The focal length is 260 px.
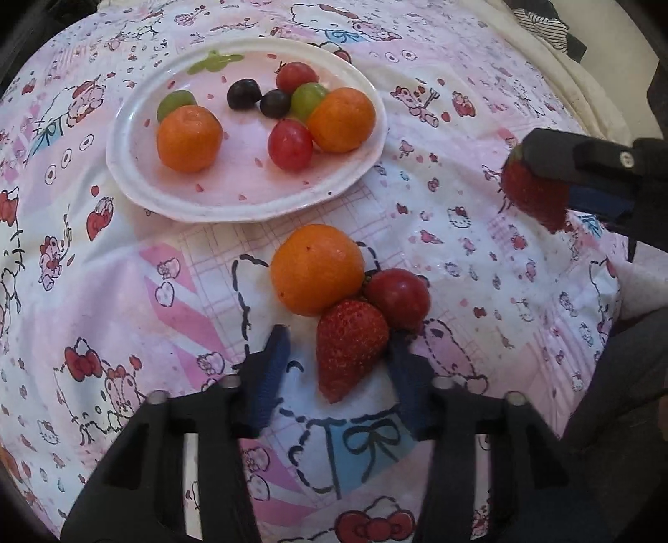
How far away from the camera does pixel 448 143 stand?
0.18m

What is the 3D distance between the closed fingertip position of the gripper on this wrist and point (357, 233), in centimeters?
5.9

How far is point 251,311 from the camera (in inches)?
4.83

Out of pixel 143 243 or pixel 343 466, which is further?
pixel 143 243

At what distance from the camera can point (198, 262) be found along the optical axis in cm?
12.0

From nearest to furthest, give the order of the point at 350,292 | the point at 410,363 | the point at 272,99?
1. the point at 410,363
2. the point at 350,292
3. the point at 272,99

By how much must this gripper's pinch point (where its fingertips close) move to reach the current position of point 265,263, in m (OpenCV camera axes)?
(-0.036, -0.037, 0.000)

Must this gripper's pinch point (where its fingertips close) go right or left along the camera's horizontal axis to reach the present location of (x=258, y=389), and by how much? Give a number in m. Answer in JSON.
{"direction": "left", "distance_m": 0.025}

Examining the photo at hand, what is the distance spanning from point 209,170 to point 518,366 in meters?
0.23

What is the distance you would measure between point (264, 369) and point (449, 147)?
0.666ft

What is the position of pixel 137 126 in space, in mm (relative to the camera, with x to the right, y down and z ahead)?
(-140, -100, 119)

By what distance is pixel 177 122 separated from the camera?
10.7 cm

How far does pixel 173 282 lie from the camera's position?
11.3 cm

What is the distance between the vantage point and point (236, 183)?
0.14 m

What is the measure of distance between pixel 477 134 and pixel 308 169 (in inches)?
6.93

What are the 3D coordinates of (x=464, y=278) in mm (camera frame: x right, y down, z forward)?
(80, 6, 145)

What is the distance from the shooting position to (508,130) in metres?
0.20

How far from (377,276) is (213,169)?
4.62 inches

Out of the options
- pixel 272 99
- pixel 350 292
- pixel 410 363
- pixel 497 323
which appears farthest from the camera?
pixel 272 99

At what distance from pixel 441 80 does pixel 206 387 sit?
1.048 ft

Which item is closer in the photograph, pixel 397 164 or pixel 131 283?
pixel 131 283

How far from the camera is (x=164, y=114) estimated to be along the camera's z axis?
0.12 m

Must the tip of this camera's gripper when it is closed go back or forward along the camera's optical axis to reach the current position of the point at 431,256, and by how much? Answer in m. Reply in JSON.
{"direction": "forward", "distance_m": 0.019}

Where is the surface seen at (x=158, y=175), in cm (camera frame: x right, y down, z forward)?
(-10.8, -5.7, 12.2)

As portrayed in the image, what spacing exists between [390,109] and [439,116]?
4.9cm

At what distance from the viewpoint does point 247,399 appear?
71 millimetres
